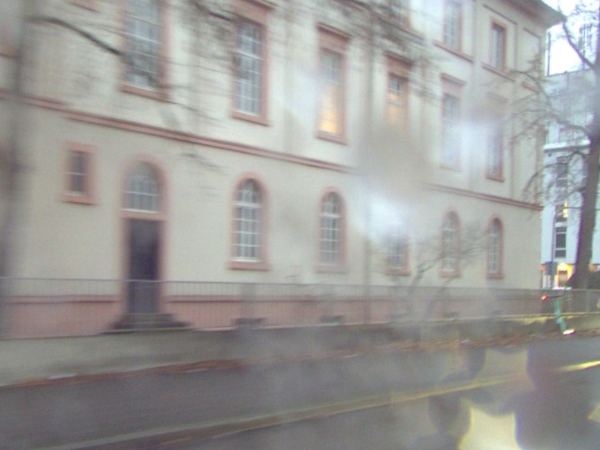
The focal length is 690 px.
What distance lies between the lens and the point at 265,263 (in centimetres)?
1842

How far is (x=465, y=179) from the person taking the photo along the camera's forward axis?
27.2 meters

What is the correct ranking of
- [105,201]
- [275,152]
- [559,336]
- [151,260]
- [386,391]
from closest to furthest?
1. [386,391]
2. [105,201]
3. [151,260]
4. [275,152]
5. [559,336]

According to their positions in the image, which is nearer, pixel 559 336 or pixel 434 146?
pixel 559 336

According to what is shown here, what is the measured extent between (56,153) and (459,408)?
8.76 metres

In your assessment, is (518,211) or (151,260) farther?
(518,211)

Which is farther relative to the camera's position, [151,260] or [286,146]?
[286,146]

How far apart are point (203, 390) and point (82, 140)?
7395 mm

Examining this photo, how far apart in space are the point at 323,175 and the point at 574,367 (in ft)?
28.3

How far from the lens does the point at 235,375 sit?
10.2 m

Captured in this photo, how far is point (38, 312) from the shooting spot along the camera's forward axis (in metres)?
12.7

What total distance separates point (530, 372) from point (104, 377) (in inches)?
307

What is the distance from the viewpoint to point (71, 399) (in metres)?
7.72

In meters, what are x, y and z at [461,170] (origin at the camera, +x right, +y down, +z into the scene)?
(5.73, -1.85, 27.05)

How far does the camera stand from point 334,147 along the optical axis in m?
21.2

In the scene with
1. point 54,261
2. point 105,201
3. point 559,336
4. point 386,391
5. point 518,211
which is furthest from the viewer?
point 518,211

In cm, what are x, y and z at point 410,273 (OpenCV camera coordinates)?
(359, 158, 2406)

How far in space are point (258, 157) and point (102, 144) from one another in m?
4.97

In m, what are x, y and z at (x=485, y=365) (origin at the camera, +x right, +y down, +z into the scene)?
(3.35, 2.50, 13.37)

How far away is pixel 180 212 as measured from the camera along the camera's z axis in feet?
53.4

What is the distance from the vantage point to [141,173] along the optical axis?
1558 centimetres

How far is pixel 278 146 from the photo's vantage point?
1923cm

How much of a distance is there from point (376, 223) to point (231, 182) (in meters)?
6.51
